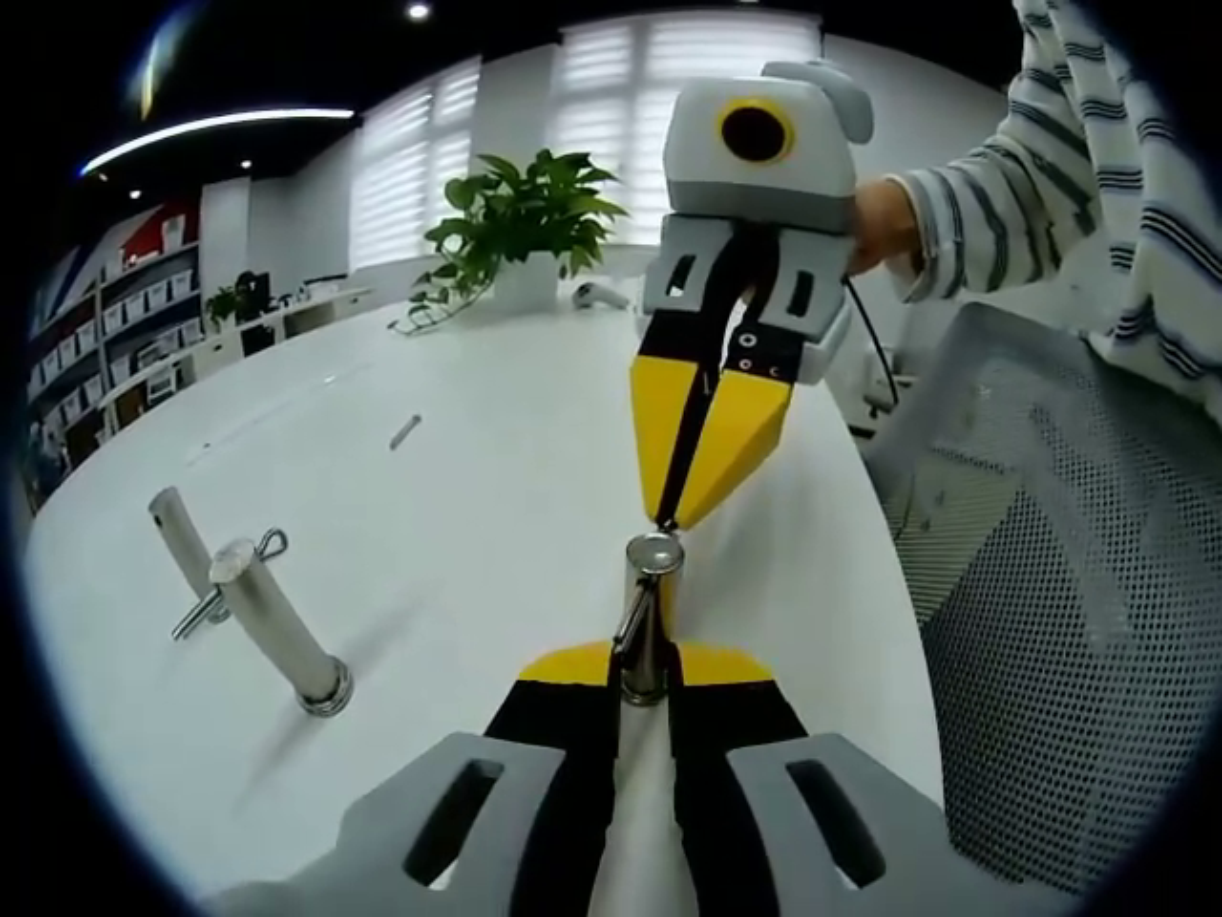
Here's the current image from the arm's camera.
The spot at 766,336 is 105 mm above the table.
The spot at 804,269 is 129 mm above the table.
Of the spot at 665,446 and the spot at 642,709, the spot at 642,709 is lower.
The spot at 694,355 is 96 mm above the table.
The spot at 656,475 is 70 mm above the table.
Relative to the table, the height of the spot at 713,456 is 77 mm.
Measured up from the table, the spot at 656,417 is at 81 mm.
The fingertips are 19 mm off the table.
